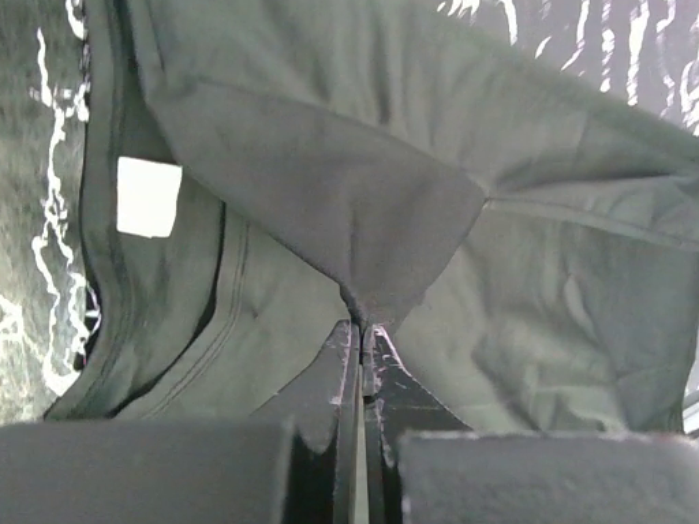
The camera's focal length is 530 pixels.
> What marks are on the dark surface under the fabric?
Irregular white streaks
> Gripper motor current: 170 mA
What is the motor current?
170 mA
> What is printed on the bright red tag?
The tag is white, not red, and looks blank.
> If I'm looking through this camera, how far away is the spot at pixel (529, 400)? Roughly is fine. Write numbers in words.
four hundred fourteen millimetres
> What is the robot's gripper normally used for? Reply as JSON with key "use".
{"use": "grasping and holding objects"}
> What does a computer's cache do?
It keeps frequently used data close at hand so it can be accessed faster.
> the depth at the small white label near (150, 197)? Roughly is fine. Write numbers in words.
two hundred thirty-six millimetres
